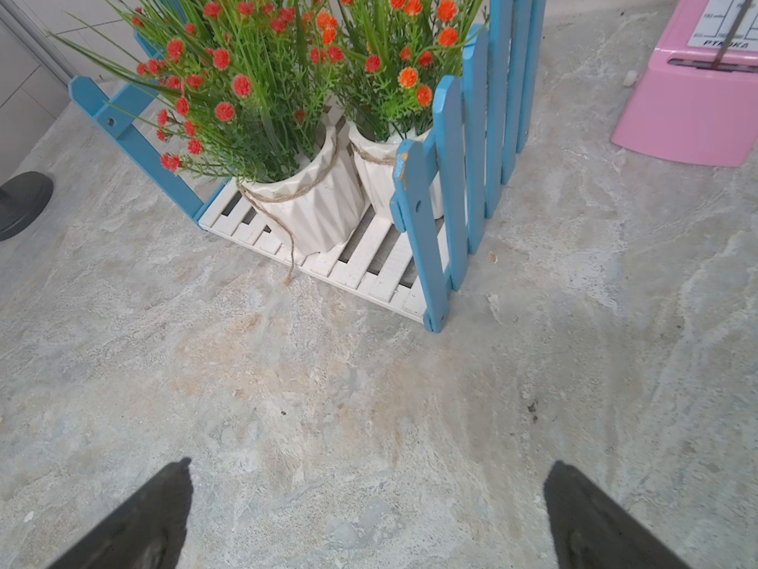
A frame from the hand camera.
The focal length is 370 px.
> How far does the hand have to reach forward to get level with the pink metronome?
Options: 108 millimetres | 157 millimetres | 74 millimetres | 230 millimetres
230 millimetres
> Side offset from my fingertips to the pink metronome?
Options: right 246 millimetres | left 246 millimetres
right 246 millimetres
> In the wrist view, how should the gripper be shifted to sit in line with the white pot near <378, 174>?
Options: right 4 millimetres; down 21 millimetres | right 4 millimetres; up 21 millimetres
right 4 millimetres; up 21 millimetres
> Is the pink metronome higher or lower than the gripper's aim point in the wrist camera, and by what distance?
Options: down 93 millimetres | up 93 millimetres
up 93 millimetres
> What is the forward (approach-axis) distance from the jaw tips to the white pot near <378, 174>?
Options: 217 millimetres | 81 millimetres | 133 millimetres | 356 millimetres
217 millimetres
